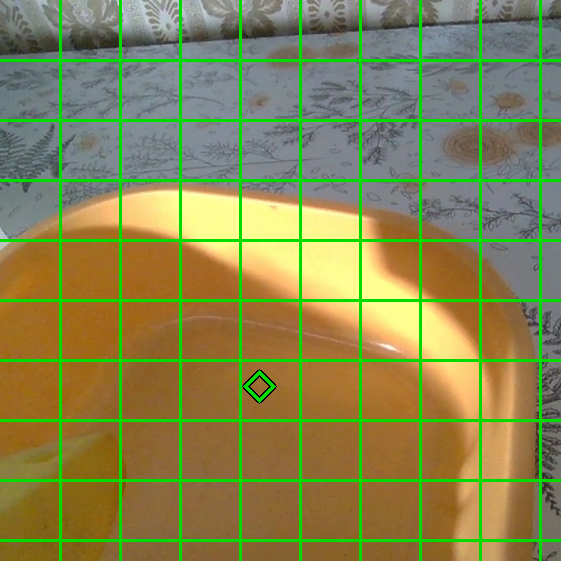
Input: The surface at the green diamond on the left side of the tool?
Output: Yes.
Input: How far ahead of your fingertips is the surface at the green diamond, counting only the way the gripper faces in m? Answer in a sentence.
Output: The forward offset of the surface at the green diamond from the gripper's fingertips along the gripper's pointing direction is 0.073 m.
